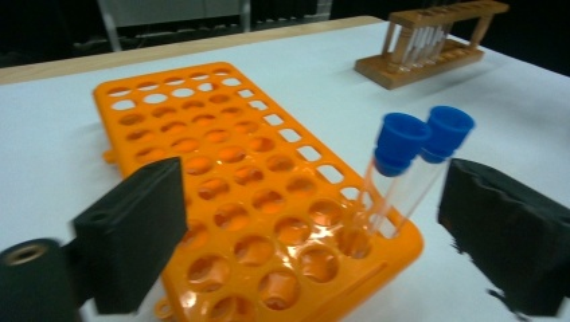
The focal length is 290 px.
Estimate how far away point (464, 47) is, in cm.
48.6
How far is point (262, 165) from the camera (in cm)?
18.1
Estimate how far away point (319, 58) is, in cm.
43.8
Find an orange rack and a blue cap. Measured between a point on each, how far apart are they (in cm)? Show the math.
Orange rack: pixel (258, 269), depth ≈ 13.1 cm
Blue cap: pixel (405, 133), depth ≈ 9.5 cm
Difference across the image ≈ 7.7 cm
Depth difference = 13.1 - 9.5 = 3.6 cm
Distance = sqrt(difference across the image^2 + depth difference^2) = sqrt(7.7^2 + 3.6^2) = 8.5 cm
